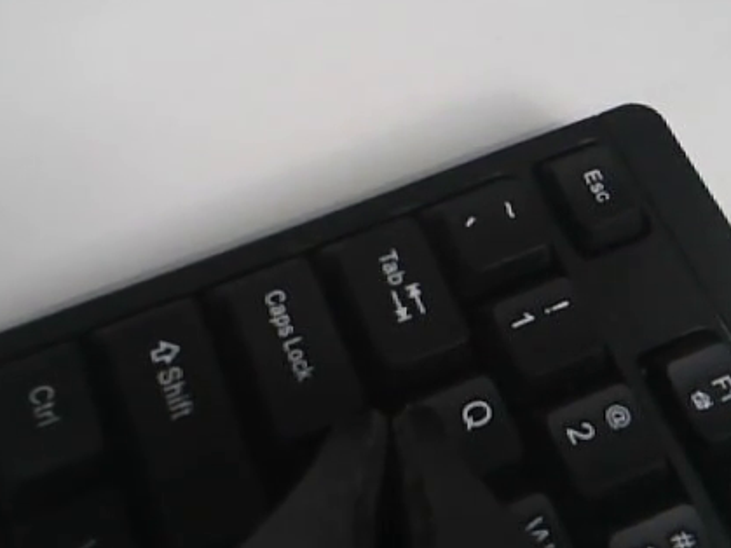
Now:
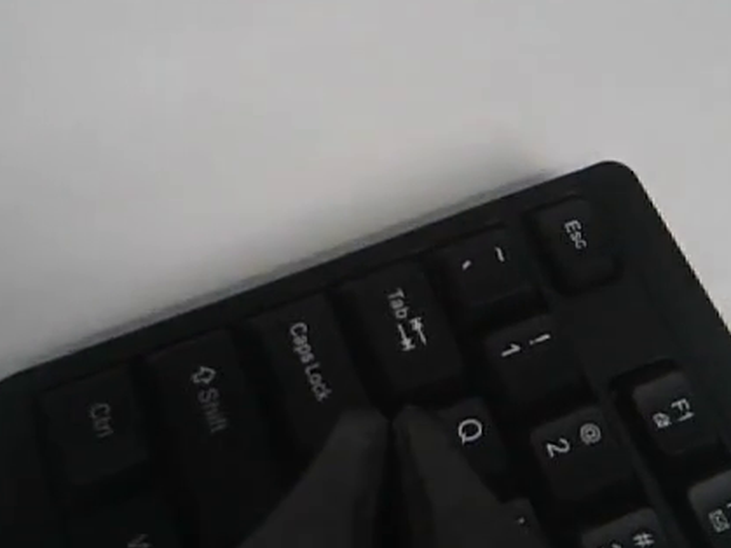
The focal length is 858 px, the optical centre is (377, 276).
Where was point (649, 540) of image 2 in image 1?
[690, 541]
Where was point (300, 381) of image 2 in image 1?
[278, 358]
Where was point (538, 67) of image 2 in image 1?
[548, 4]
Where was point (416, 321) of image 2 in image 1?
[412, 288]
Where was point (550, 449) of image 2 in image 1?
[571, 435]
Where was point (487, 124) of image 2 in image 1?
[492, 68]
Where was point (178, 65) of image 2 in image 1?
[141, 3]
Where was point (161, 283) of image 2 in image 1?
[120, 249]
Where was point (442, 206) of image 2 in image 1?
[441, 160]
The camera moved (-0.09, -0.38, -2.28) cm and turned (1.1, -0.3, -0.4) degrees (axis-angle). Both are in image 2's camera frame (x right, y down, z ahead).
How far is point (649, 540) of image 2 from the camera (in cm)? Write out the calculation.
Same point in image 1: (690, 541)
Lens distortion: small
With the camera's turn undone = (690, 541) rotated by (-1.1, 0.3, 0.4) degrees = (695, 562)
Shift in x = 695 - 649 = 46 px
Pixels from centre = 695 - 377 = 318 px
Depth = (focal length · move right - pixels from centre · move ahead) / shift = (858 · (-0.09) - 318 · (-2.28)) / 46 = (-77.22 - (-725.04)) / 46 = 647.82 / 46 = 14.1 cm
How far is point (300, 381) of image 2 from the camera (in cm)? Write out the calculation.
Same point in image 1: (278, 358)
Lens distortion: small
With the camera's turn undone = (278, 358) rotated by (-1.1, 0.3, 0.4) degrees = (282, 374)
Shift in x = 282 - 300 = -18 px
Pixels from centre = 282 - 377 = -95 px
Depth = (focal length · move right - pixels from centre · move ahead) / shift = (858 · (-0.09) - (-95) · (-2.28)) / (-18) = (-77.22 - 216.6) / (-18) = -293.82 / (-18) = 16.3 cm
